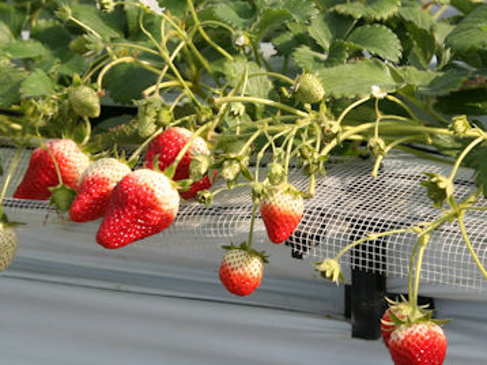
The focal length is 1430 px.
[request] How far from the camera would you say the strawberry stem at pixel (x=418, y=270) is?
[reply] 26.9 in.
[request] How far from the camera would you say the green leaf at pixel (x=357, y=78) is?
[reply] 31.2 in.
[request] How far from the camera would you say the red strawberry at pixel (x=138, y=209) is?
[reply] 28.3 in.
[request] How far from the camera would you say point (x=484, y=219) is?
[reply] 28.8 in.
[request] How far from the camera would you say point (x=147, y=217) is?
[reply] 28.5 in.
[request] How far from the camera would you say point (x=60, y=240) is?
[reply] 32.2 in.
